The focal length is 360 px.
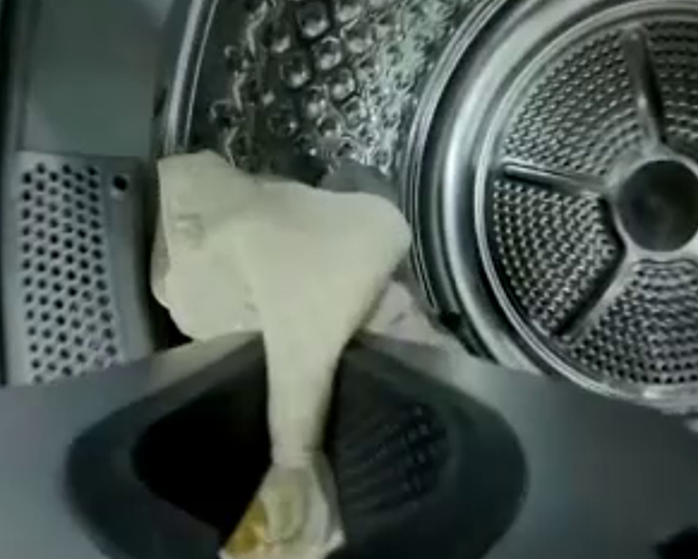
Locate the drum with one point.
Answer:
(663, 193)

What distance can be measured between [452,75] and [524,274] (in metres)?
0.257

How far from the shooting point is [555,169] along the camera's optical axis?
14.93 inches

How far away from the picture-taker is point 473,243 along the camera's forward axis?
0.468 meters

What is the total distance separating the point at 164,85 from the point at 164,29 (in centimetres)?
3.1

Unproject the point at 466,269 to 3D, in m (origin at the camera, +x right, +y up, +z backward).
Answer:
(0.150, 0.008, -0.471)

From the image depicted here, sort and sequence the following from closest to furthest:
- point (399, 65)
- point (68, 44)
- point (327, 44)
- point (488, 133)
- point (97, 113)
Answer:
point (68, 44)
point (97, 113)
point (327, 44)
point (399, 65)
point (488, 133)

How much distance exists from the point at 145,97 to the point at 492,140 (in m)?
0.399

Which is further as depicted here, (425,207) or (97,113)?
(425,207)

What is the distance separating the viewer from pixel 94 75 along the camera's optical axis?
0.119 metres

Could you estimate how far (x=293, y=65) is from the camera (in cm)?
27.2

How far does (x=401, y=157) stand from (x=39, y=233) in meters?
0.408

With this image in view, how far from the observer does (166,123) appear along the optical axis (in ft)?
0.543

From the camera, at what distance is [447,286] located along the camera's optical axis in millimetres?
478

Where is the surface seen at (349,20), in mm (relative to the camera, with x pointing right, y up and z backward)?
(6, 229, -269)

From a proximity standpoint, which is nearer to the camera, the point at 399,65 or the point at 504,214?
the point at 399,65

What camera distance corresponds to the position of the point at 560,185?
0.380 m

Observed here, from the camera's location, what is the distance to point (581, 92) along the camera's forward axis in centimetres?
33.3
